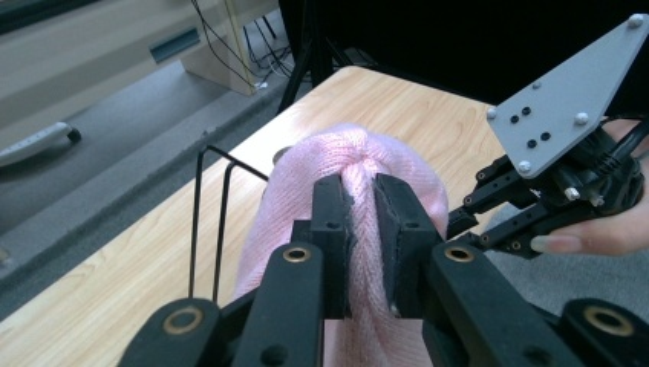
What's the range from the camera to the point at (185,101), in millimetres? 1669
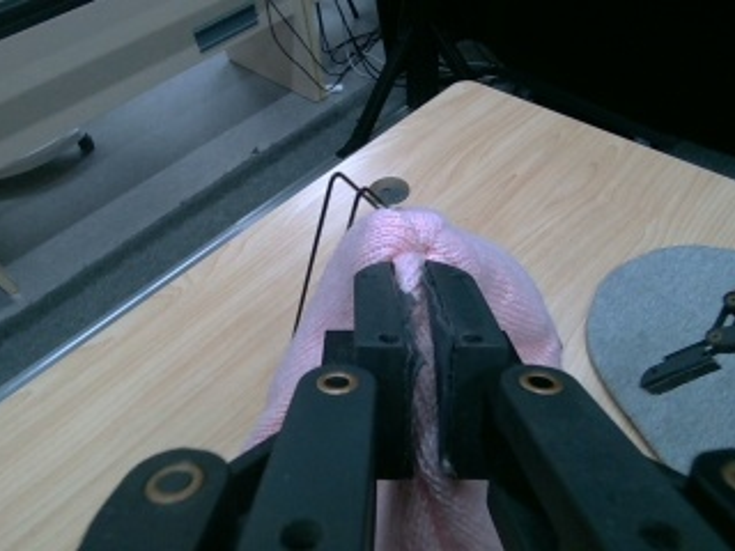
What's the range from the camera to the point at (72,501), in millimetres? 395
